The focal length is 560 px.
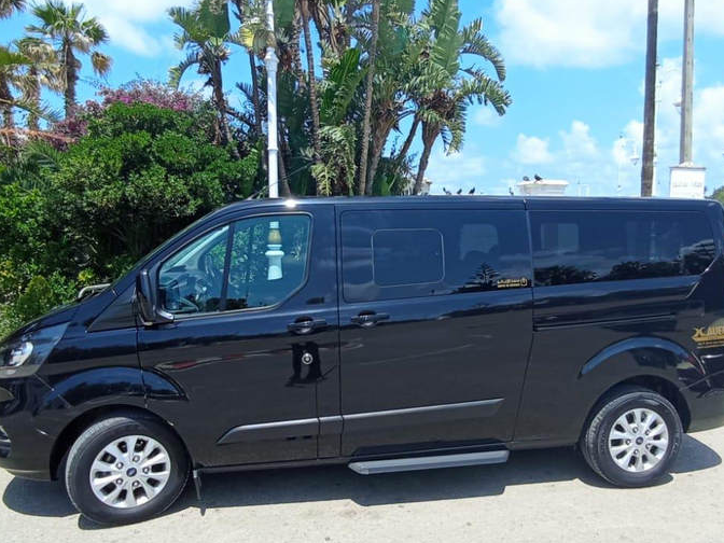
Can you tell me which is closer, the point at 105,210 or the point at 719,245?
the point at 719,245

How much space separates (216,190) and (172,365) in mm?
5748

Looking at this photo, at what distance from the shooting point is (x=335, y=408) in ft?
12.2

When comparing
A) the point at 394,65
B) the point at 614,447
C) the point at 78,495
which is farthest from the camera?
the point at 394,65

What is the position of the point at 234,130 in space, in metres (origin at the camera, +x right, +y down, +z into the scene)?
(-3.01, -3.31, 13.16)

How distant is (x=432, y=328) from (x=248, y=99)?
1071 cm

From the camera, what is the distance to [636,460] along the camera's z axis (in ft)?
13.8

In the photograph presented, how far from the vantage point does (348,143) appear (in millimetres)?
10899

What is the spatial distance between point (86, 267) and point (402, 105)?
7.07 m

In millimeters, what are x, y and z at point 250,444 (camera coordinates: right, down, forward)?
(-730, 1130, 3659)

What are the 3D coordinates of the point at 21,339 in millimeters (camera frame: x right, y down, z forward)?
(-2242, 450, 3626)

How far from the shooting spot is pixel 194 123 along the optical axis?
10.5 meters

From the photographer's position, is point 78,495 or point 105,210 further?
point 105,210

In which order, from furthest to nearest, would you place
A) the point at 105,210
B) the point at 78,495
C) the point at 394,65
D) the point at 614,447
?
1. the point at 394,65
2. the point at 105,210
3. the point at 614,447
4. the point at 78,495

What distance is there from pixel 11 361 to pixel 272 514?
197 cm

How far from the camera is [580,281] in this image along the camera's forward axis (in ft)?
13.4

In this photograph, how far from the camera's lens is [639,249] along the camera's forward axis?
4230mm

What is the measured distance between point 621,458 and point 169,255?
3.52 metres

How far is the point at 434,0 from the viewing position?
12.0 m

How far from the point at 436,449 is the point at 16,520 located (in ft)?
9.34

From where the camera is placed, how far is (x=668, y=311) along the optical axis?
4186mm

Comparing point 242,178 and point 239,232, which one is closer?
point 239,232

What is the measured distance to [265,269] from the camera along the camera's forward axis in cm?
375
